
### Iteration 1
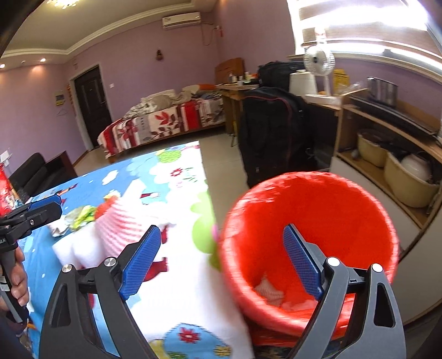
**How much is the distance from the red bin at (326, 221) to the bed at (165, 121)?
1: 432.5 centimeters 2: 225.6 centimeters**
2


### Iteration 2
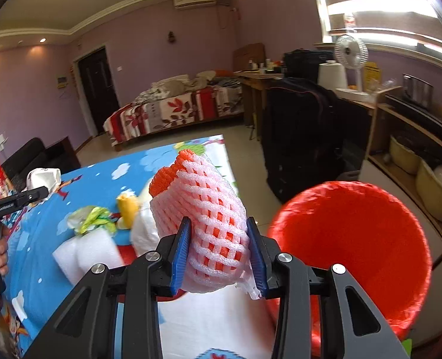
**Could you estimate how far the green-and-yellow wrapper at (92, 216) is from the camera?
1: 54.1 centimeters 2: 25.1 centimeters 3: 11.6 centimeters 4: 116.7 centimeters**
2

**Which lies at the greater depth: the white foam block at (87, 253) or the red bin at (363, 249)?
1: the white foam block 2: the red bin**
2


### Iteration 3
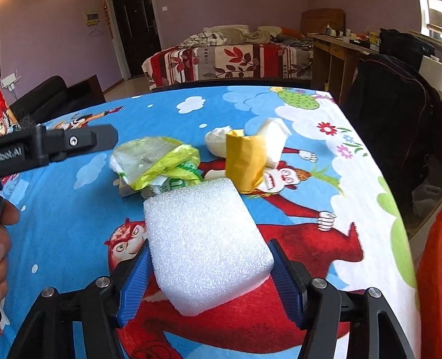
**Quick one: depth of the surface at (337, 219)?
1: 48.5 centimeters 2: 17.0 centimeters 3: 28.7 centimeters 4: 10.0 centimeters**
2

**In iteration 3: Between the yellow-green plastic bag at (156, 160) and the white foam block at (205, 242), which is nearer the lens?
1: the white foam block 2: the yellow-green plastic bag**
1


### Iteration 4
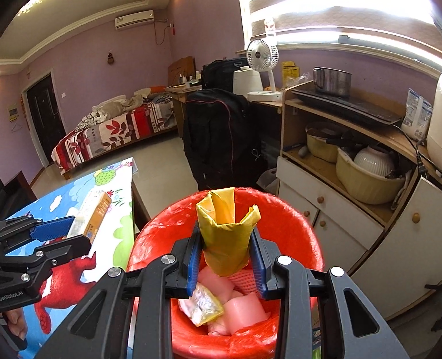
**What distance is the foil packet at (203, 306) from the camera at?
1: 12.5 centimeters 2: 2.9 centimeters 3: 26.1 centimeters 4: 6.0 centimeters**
3

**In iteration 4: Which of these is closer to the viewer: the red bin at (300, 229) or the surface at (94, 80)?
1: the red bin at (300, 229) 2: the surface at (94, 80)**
1

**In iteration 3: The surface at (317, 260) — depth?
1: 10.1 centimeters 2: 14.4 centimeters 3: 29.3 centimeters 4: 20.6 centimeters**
2

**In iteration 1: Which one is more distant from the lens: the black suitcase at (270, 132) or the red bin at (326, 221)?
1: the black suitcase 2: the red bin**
1

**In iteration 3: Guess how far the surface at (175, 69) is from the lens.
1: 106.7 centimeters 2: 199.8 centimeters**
2

